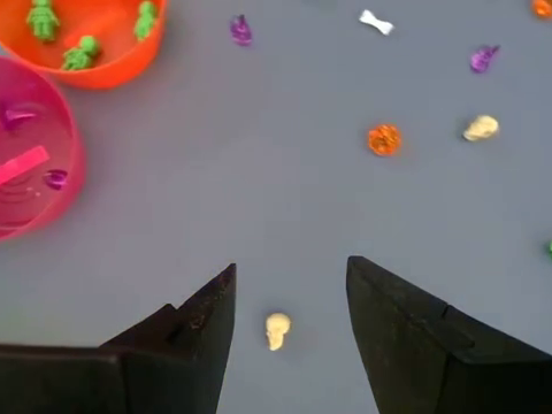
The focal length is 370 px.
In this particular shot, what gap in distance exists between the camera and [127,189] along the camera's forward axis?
10.17 inches

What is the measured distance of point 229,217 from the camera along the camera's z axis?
265 mm

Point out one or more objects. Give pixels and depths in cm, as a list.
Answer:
- orange pumpkin (383, 138): 28.4 cm
- grey bench (257, 173): 27.3 cm
- cream skull trinket (276, 331): 24.5 cm
- white bone (374, 22): 30.1 cm

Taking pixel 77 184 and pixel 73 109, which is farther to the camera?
pixel 73 109

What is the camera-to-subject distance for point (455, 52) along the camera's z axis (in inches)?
12.15

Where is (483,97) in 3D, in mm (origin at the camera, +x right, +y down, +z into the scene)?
(163, -87, 306)

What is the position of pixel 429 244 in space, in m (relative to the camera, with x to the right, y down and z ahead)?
(0.112, 0.028, 0.281)

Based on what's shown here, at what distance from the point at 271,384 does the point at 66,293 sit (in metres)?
0.15

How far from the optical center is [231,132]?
0.28 metres

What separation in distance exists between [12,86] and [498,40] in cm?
36.9

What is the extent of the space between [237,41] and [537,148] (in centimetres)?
24.8

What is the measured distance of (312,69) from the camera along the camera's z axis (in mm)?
290

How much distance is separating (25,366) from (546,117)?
37.5cm

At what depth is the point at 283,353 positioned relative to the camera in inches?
10.08

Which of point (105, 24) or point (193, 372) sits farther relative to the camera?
point (105, 24)

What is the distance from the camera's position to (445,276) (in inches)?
11.00

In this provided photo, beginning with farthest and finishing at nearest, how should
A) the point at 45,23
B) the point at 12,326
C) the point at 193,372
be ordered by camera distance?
1. the point at 45,23
2. the point at 12,326
3. the point at 193,372

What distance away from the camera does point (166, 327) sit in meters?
0.06
